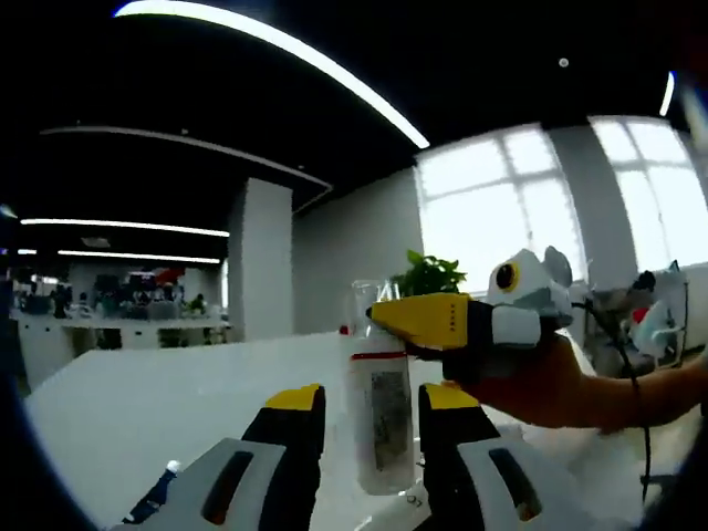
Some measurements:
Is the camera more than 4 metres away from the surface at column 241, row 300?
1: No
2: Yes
1
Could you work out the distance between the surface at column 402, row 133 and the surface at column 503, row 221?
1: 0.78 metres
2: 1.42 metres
2
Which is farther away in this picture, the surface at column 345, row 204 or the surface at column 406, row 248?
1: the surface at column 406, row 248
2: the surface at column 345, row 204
2
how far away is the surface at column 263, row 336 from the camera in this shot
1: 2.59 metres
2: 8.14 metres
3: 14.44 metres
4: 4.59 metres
1
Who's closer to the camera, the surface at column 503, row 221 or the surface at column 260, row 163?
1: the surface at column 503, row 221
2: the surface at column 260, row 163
1
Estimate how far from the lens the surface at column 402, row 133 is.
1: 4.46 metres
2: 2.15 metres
2
